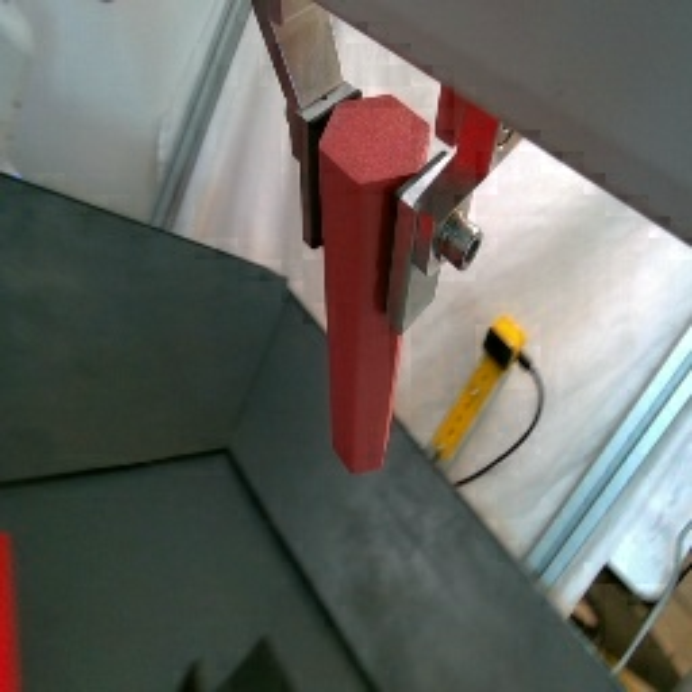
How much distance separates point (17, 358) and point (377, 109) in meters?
0.400

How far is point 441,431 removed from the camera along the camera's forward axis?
63.0 cm

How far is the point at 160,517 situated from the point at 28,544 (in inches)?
4.80

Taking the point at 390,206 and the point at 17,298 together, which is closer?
the point at 390,206

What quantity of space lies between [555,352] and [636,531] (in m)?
0.191

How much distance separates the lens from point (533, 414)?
1.984 feet

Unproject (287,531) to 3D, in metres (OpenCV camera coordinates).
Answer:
(-0.063, 0.172, 0.531)

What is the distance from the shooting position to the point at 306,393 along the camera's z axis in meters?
0.623

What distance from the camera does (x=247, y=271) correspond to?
63.2 cm

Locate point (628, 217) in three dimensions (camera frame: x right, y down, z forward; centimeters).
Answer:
(38.7, -13.1, 55.8)

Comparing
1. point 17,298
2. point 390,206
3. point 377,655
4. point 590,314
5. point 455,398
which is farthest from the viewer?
point 455,398

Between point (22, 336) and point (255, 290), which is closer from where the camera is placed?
point (22, 336)

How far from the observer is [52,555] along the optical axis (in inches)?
14.05

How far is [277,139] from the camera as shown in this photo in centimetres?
86.9

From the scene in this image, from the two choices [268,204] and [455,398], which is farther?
[268,204]

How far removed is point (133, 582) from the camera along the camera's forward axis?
0.384 metres

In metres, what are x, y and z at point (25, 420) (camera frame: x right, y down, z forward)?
(-0.285, 0.049, 0.382)

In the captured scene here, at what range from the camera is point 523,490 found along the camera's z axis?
603mm

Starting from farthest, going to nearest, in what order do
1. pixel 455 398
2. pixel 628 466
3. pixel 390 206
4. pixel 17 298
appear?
pixel 455 398 > pixel 628 466 > pixel 17 298 > pixel 390 206

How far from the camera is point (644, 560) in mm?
511

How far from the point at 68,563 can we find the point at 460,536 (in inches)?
16.69

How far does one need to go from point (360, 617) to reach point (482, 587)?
0.149 meters

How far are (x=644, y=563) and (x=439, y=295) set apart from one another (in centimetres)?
37.0
